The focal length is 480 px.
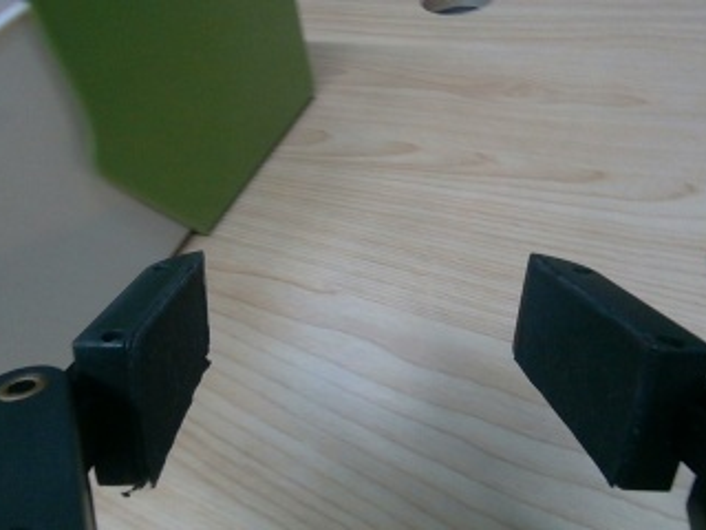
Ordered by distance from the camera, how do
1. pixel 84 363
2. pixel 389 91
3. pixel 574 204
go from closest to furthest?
1. pixel 84 363
2. pixel 574 204
3. pixel 389 91

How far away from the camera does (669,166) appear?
21.5cm

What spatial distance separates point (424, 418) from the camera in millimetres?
160

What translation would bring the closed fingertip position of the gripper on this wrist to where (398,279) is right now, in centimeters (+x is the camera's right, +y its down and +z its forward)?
(1.8, -0.1, 8.3)

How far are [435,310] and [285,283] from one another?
2.46 inches

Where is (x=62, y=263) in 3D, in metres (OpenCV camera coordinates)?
(-0.101, 0.000, 0.159)

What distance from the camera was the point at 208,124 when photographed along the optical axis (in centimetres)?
20.4

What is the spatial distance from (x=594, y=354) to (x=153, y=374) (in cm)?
7.0

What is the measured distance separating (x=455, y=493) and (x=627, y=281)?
10.1cm

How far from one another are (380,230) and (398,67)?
0.445ft

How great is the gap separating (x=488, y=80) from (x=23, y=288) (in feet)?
0.81

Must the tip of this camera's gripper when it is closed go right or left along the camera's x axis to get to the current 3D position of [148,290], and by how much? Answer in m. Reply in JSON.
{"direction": "left", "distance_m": 0.033}

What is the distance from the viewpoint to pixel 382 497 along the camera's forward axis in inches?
5.73

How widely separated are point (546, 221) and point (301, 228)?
105mm

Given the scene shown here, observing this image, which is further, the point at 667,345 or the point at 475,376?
the point at 475,376

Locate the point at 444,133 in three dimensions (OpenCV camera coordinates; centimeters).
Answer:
(4.6, -6.7, 25.1)

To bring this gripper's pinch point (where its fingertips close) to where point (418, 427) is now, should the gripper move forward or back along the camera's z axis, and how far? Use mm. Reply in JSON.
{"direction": "forward", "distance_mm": 45}

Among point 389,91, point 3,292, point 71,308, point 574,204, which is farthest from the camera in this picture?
point 389,91

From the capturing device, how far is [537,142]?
23.6 cm

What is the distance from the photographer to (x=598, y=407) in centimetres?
8.0

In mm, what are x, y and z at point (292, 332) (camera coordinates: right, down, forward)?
(-24, 26, 186)

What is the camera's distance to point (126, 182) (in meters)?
0.17

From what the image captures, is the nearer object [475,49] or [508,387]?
[508,387]

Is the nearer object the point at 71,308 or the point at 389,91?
the point at 71,308

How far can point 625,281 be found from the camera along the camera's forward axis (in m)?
0.18

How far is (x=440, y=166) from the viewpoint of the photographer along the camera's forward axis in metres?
0.23

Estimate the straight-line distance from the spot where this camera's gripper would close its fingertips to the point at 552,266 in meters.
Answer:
0.04
